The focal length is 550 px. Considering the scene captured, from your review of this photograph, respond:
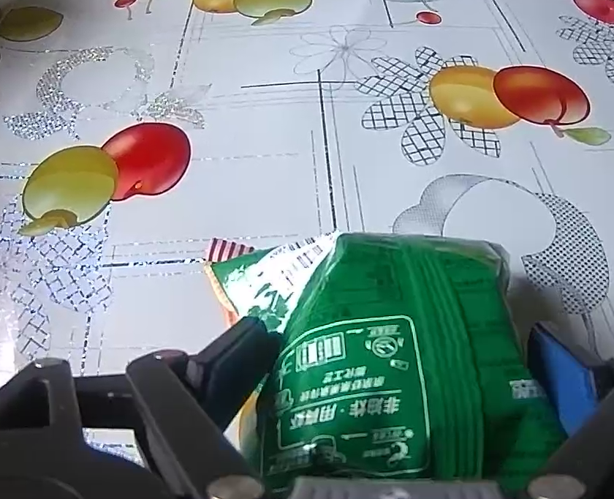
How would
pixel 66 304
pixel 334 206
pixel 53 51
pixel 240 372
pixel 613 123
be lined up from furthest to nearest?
pixel 53 51 → pixel 613 123 → pixel 334 206 → pixel 66 304 → pixel 240 372

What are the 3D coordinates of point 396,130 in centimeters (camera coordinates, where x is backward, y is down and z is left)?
(-27.7, -6.2, -4.6)

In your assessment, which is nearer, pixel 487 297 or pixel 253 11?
pixel 487 297

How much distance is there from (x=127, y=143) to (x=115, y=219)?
0.168 ft

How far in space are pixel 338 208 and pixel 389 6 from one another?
0.624ft

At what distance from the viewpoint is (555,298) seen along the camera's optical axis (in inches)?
8.44

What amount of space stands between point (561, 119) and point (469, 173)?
0.079 m

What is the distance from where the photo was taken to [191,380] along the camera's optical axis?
10.5 centimetres

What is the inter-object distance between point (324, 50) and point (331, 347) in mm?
243

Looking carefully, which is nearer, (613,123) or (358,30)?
(613,123)

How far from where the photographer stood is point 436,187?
0.829ft

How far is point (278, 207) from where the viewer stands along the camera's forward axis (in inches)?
9.75

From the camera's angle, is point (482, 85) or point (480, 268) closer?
point (480, 268)

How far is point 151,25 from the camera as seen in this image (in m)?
0.343

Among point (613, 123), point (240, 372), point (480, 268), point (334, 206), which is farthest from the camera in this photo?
point (613, 123)

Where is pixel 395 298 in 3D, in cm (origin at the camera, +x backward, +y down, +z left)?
(-13.1, 1.2, -2.1)

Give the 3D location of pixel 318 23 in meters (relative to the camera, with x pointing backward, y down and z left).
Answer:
(-0.339, -0.149, -0.005)

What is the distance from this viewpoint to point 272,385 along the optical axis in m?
0.127

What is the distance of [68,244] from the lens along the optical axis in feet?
0.777

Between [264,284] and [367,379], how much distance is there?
0.051 m

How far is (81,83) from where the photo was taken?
307 mm

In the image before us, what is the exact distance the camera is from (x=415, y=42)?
0.325 metres

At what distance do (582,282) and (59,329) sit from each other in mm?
227
